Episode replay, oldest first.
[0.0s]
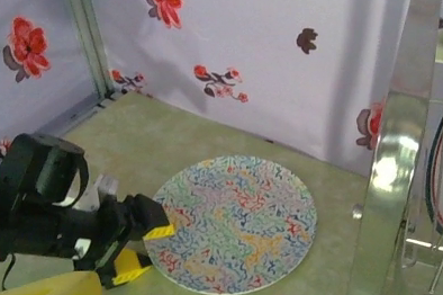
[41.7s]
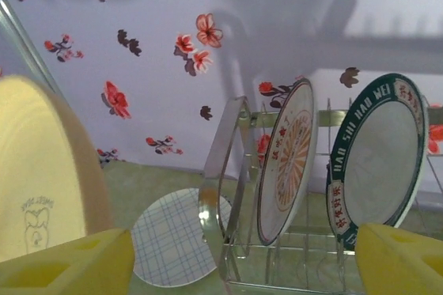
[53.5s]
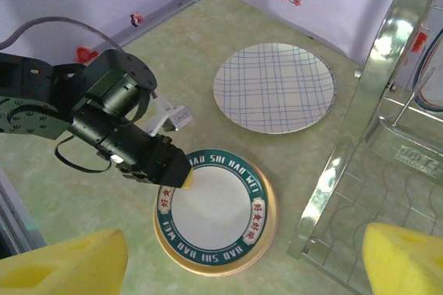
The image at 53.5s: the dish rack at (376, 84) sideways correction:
0.098m to the right
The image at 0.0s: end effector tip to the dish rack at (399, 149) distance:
0.120m
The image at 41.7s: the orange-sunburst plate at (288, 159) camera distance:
0.356m
